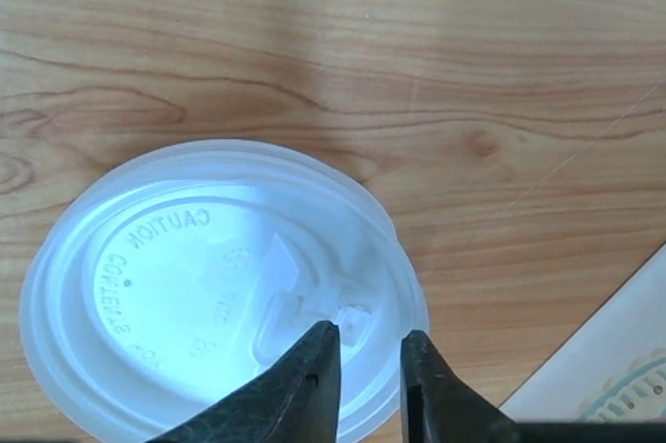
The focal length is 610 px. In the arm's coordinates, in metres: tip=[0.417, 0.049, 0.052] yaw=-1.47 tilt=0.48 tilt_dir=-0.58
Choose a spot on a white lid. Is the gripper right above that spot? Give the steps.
White lid: pixel (221, 245)
Where the gripper would land: (355, 307)
Error right in the picture ≈ -0.031 m
Error up in the picture ≈ 0.020 m
Picture right, in the arm's axes = (cos(yaw), sin(yaw)) = (cos(-1.47), sin(-1.47)) = (0.101, -0.995)
Picture up, in the arm's axes = (-sin(yaw), cos(yaw)) = (0.995, 0.101)
Move = error right × picture right + error up × picture up = -0.031 × (0.101, -0.995) + 0.020 × (0.995, 0.101) = (0.017, 0.033) m
Goal = tip + move = (0.417, 0.049) + (0.017, 0.033) = (0.434, 0.082) m
Length of the move = √(0.017² + 0.033²) = 0.037 m
Lined up (within 0.02 m)? 0.037 ≥ 0.02, so no
